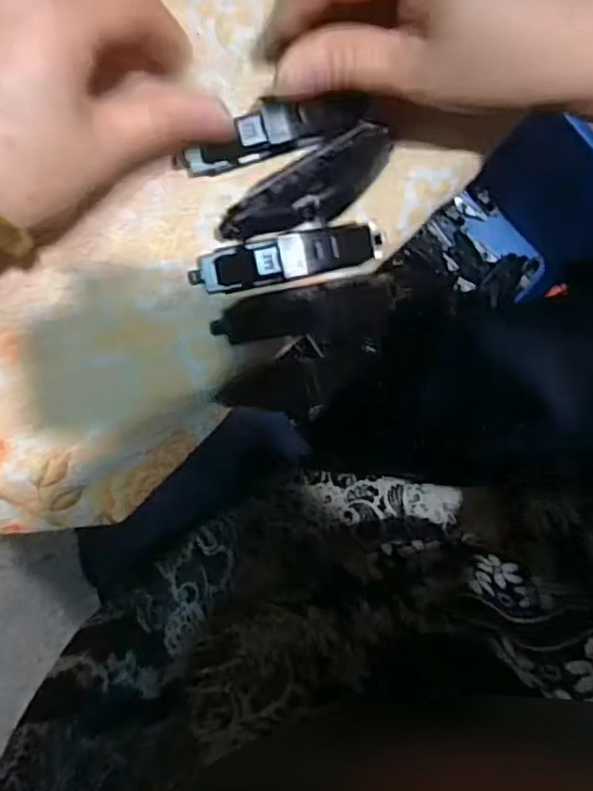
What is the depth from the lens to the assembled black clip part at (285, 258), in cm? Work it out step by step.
Edges: (188, 275), (381, 240)
Real size parallel to the image plane ≈ 8.4 cm
Apparent size = √((381 − 188)² + (275 − 240)²) = 196 px
Focal length ≈ 640 px
Depth = focal length × real size ÷ apparent size = 640 × 8.4 ÷ 196 = 27.4 cm
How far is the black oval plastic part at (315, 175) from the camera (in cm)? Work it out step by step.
Edges: (219, 240), (391, 140)
Real size parallel to the image plane ≈ 8.3 cm
Apparent size = √((391 − 219)² + (240 − 140)²) = 199 px
Depth = focal length × real size ÷ apparent size = 640 × 8.3 ÷ 199 = 26.7 cm
